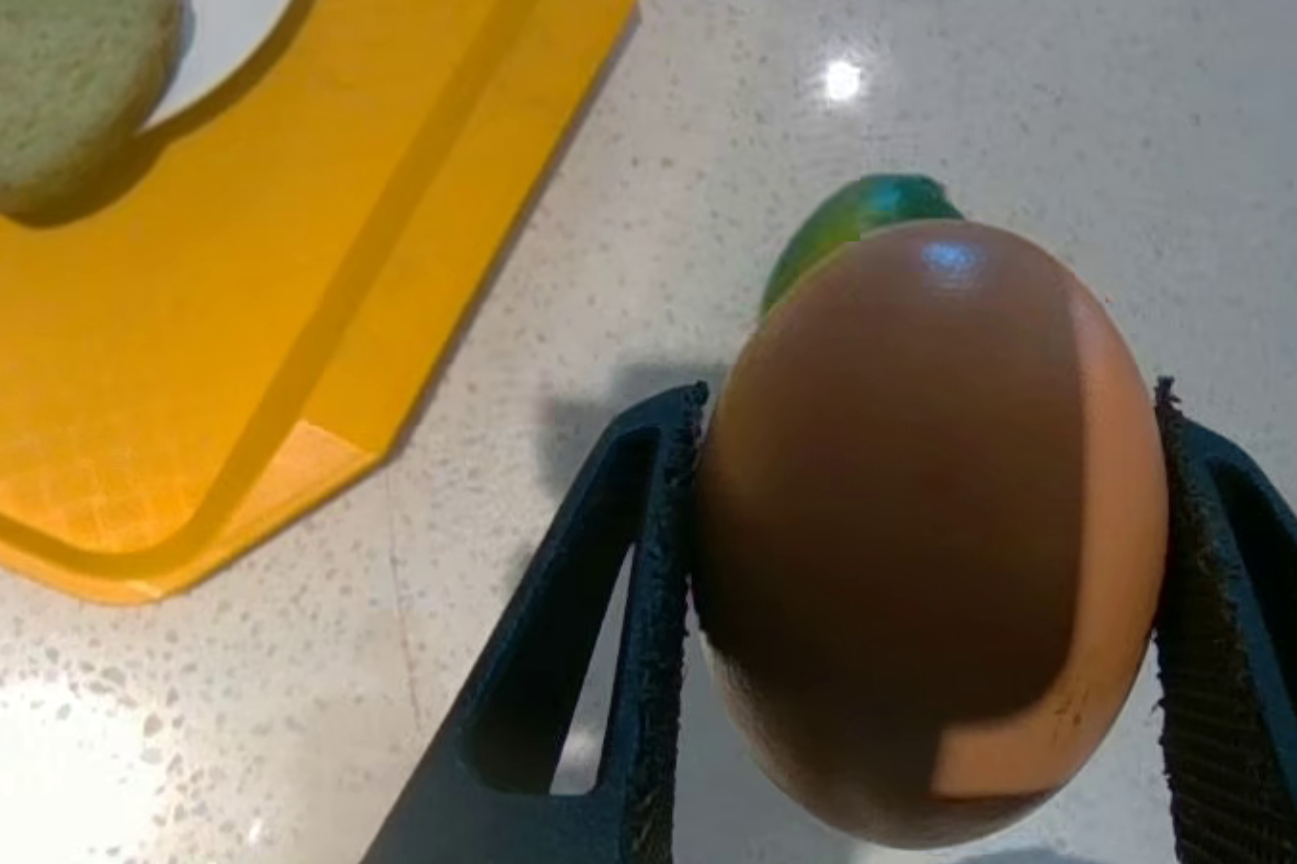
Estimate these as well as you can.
To protect a centred gripper from the egg at pixel (930,531), on which side should a bumper pad go, right or left?
=> right
Suppose a fan blew on the egg at pixel (930,531) from the side that faces the centre of the picture. Which way would it get pushed, right or left?
=> right
